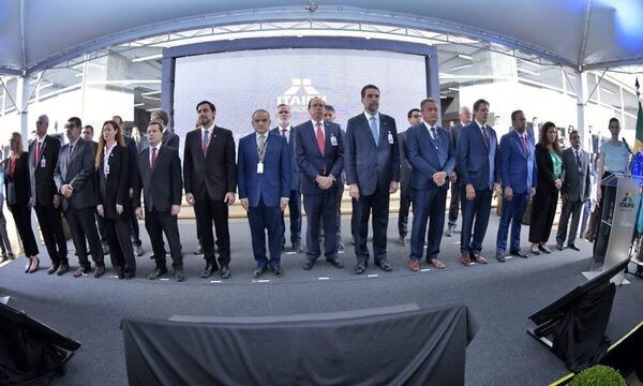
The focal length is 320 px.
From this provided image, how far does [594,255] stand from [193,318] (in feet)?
10.1

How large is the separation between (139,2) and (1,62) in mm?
1596

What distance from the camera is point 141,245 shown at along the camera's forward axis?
3566 mm

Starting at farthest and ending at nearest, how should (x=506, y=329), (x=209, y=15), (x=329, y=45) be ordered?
(x=329, y=45) > (x=209, y=15) > (x=506, y=329)

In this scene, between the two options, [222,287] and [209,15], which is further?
[209,15]

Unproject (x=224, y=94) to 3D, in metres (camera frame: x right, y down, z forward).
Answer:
(-1.70, -1.72, 5.52)

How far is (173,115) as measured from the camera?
560 cm

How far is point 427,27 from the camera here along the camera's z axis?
12.6 feet

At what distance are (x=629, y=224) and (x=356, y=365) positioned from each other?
2600 mm

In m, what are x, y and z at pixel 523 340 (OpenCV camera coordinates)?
(1.06, 0.77, 1.66)

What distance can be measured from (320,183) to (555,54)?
357 cm

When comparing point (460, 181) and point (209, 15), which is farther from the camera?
point (209, 15)

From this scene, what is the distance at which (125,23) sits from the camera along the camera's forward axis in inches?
142

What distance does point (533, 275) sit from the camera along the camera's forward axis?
98.3 inches

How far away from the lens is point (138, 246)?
3.31 metres

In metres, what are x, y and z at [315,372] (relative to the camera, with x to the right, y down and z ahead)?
(-0.02, 0.67, 1.18)

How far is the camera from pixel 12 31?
3.21 m

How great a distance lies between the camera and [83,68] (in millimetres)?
9047

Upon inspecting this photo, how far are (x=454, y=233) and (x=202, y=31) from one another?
5.96 metres

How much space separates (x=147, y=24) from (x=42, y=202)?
2.31 meters

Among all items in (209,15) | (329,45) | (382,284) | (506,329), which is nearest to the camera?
(506,329)

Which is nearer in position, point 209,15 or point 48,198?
point 48,198

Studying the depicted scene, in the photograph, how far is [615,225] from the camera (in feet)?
7.97
